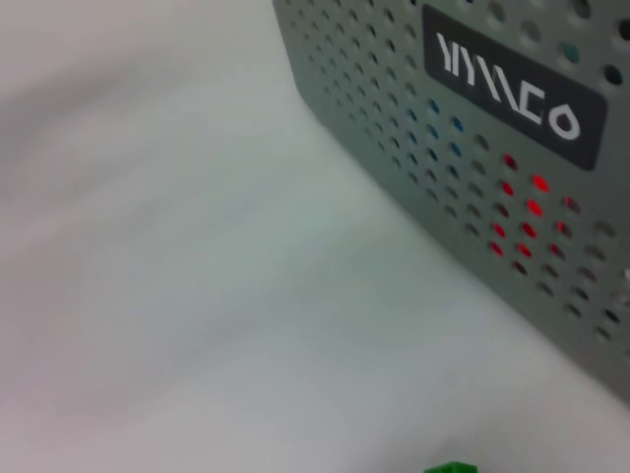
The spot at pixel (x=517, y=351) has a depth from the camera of 21.8cm.
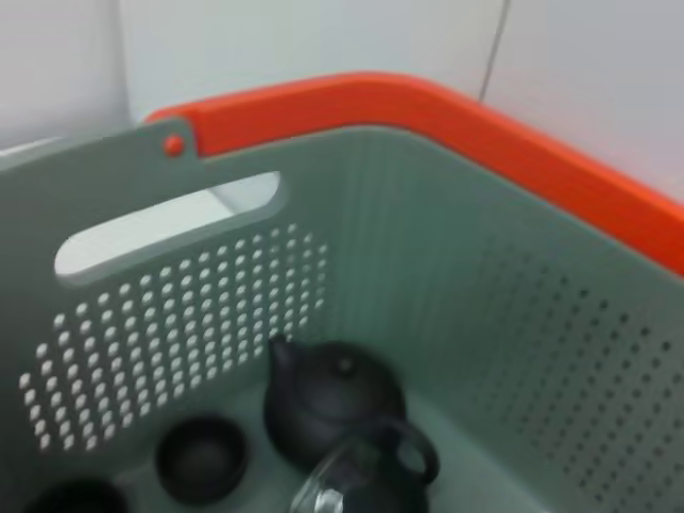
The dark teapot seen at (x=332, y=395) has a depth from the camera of 35.5cm.
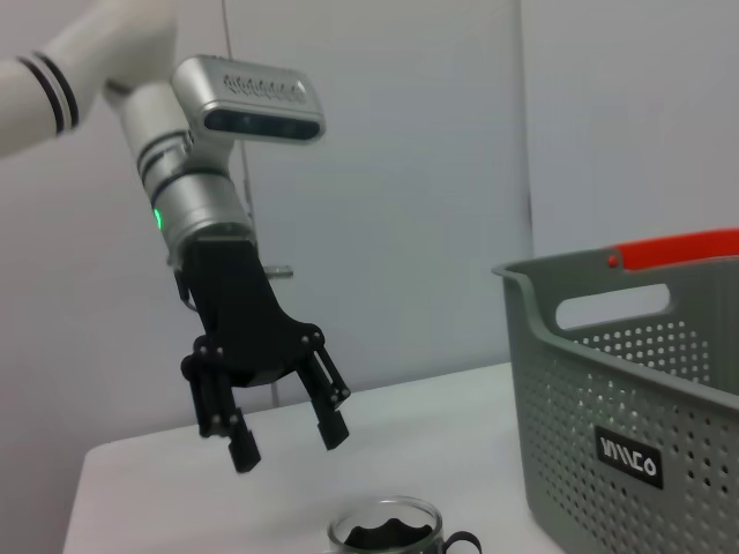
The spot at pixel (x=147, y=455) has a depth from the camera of 76.8cm.
